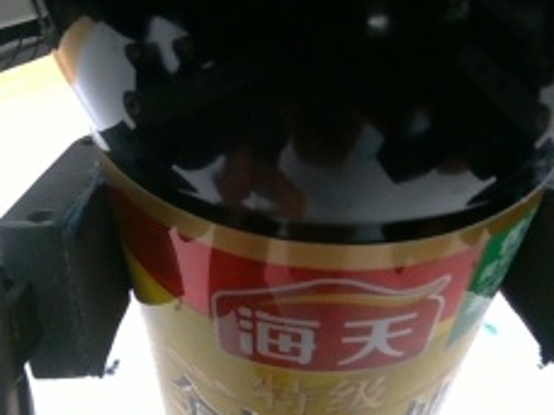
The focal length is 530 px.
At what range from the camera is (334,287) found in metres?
0.071

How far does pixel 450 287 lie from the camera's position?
7.5cm

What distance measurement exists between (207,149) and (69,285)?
0.114 feet

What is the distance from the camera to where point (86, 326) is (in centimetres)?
8.3

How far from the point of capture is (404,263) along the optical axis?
0.070 meters

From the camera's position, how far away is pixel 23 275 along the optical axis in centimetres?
7.8

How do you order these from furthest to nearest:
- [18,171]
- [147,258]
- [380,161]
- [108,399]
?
[18,171] → [108,399] → [147,258] → [380,161]

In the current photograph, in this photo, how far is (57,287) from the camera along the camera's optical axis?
0.079 m

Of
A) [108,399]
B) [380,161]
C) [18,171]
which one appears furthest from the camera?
[18,171]

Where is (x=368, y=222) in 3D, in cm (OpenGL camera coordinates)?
(1.1, -0.2, -6.6)

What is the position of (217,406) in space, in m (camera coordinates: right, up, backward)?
(-0.010, -0.035, -0.093)

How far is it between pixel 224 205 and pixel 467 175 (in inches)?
1.16

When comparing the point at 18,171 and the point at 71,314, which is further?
the point at 18,171

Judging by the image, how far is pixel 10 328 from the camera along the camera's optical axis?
0.071m

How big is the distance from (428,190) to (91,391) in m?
0.210

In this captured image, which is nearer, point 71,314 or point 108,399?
point 71,314

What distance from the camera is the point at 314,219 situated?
65mm

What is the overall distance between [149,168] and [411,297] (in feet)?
0.130

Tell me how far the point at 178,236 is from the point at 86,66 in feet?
0.081

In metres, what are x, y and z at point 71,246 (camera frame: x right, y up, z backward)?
(-0.030, -0.006, -0.077)

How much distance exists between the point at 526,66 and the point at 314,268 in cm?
3.4

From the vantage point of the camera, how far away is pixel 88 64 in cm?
6.1
